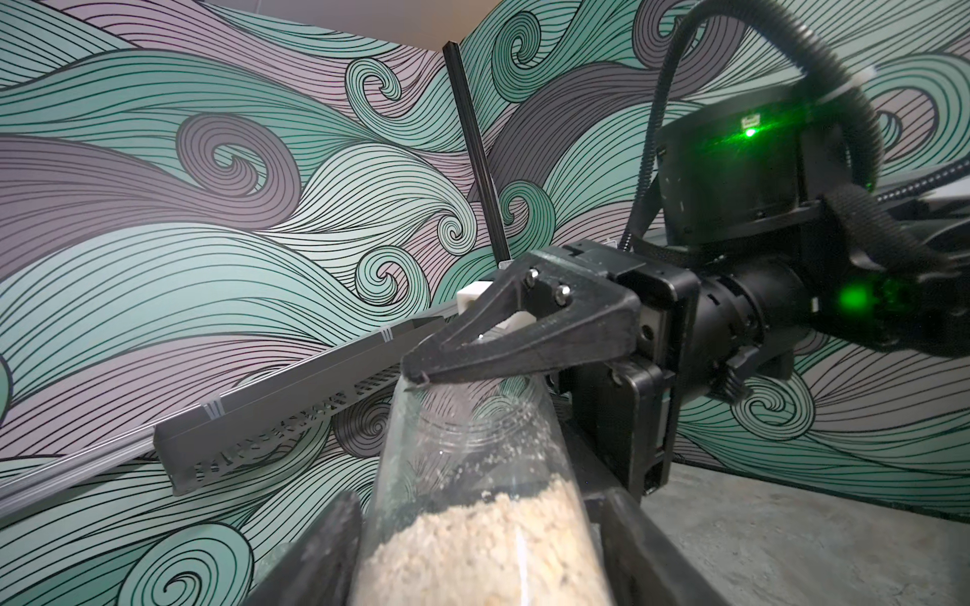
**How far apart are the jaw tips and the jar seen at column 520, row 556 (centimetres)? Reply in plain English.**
That's about 2.5 centimetres.

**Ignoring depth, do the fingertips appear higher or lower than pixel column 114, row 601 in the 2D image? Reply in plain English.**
The fingertips are higher in the 2D image.

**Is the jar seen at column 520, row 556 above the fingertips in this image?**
No.

